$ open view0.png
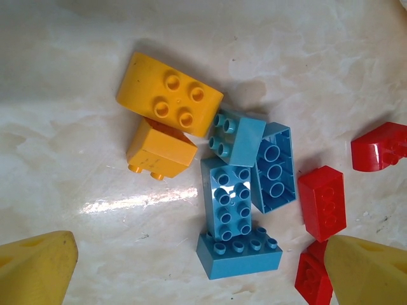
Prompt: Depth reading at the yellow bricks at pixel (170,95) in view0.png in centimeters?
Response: 14.6

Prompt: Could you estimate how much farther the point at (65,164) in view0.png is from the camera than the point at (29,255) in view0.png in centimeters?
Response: 8.6

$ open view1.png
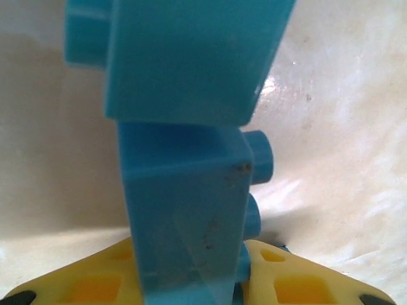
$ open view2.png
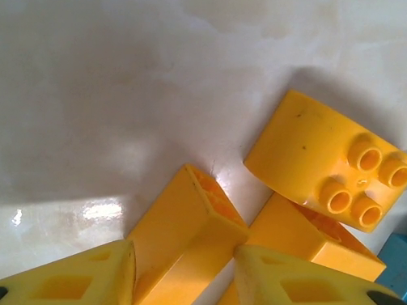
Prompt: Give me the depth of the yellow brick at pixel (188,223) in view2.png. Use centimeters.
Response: 9.0

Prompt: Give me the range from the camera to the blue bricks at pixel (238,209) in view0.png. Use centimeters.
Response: 18.8

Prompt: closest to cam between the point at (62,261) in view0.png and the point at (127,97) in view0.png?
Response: point at (62,261) in view0.png

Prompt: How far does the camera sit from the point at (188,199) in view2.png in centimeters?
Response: 9.6

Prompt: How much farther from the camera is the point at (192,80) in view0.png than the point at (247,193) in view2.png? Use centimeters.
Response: 2.4

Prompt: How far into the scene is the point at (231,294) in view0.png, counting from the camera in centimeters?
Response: 24.9

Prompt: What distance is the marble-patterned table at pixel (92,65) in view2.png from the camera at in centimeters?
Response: 9.0

